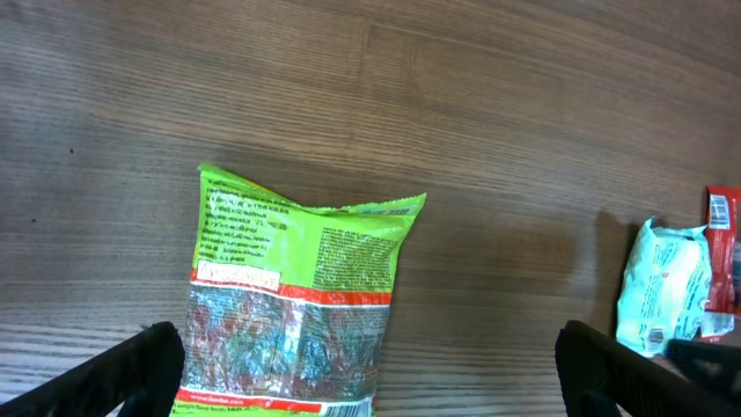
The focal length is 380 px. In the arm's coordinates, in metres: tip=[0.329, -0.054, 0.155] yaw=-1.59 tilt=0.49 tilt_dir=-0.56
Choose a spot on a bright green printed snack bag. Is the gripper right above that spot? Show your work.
Bright green printed snack bag: pixel (301, 301)
Where the gripper would land: (308, 256)
Error right in the picture ≈ -0.004 m
Error up in the picture ≈ -0.029 m
Picture right, in the arm's axes = (cos(yaw), sin(yaw)) = (cos(-1.59), sin(-1.59)) = (-0.019, -1.000)
Picture up, in the arm's axes = (-sin(yaw), cos(yaw)) = (1.000, -0.019)
Move = error right × picture right + error up × picture up = -0.004 × (-0.019, -1.000) + (-0.029) × (1.000, -0.019) = (-0.029, 0.005) m
Goal = tip + move = (0.329, -0.054) + (-0.029, 0.005) = (0.300, -0.049) m
Distance to move = √((-0.029)² + 0.005²) = 0.029 m
Lined up (within 0.02 m)? 0.029 ≥ 0.02, so no
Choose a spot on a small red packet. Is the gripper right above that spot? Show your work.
Small red packet: pixel (724, 231)
Where the gripper would land: (308, 256)
Error right in the picture ≈ 0.403 m
Error up in the picture ≈ 0.008 m
Picture right, in the arm's axes = (cos(yaw), sin(yaw)) = (cos(-1.59), sin(-1.59)) = (-0.019, -1.000)
Picture up, in the arm's axes = (-sin(yaw), cos(yaw)) = (1.000, -0.019)
Move = error right × picture right + error up × picture up = 0.403 × (-0.019, -1.000) + 0.008 × (1.000, -0.019) = (0.000, -0.403) m
Goal = tip + move = (0.329, -0.054) + (0.000, -0.403) = (0.329, -0.457) m
Distance to move = √(0.000² + (-0.403)²) = 0.403 m
Lined up (within 0.02 m)? 0.403 ≥ 0.02, so no
